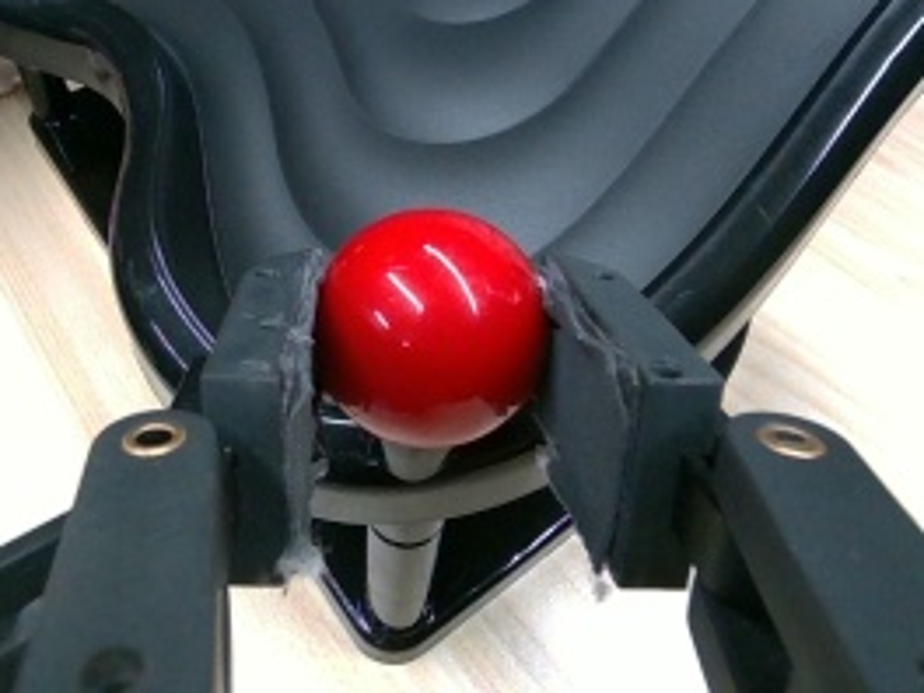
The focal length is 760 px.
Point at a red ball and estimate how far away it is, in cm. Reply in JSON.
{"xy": [432, 327], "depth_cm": 9.0}
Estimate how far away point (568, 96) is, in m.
0.157
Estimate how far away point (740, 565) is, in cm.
6.7
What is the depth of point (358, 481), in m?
0.122
